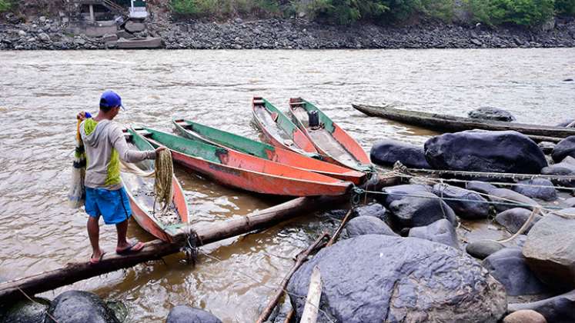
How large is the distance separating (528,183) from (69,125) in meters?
9.60

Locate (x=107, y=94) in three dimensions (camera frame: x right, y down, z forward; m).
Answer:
(-1.53, -0.56, 3.59)

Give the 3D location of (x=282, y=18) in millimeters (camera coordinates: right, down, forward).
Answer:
(-411, -12699, 37719)

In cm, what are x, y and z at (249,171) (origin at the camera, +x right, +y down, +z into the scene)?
(-55, 14, 605)

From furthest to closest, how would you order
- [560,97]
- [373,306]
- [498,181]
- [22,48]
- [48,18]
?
[48,18], [22,48], [560,97], [498,181], [373,306]

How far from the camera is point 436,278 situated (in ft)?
10.1

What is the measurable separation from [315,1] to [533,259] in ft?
121

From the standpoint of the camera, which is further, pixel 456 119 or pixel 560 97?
pixel 560 97

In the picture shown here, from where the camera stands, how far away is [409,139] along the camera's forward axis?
9.48 m

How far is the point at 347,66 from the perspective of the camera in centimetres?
2281

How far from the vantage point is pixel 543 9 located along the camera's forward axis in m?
44.4

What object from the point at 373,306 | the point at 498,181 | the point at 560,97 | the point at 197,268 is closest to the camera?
the point at 373,306

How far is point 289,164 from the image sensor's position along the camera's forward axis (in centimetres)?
663

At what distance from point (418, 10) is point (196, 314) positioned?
44.3 m

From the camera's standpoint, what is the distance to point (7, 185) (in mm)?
6621

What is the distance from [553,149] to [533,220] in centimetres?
359

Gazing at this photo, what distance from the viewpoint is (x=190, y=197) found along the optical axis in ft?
21.1

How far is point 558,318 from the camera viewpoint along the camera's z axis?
3113mm

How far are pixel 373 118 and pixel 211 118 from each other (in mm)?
4325

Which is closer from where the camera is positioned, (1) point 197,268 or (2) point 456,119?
(1) point 197,268

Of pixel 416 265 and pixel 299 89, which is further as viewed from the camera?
pixel 299 89

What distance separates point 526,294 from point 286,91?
1249 cm

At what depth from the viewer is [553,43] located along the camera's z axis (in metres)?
39.0
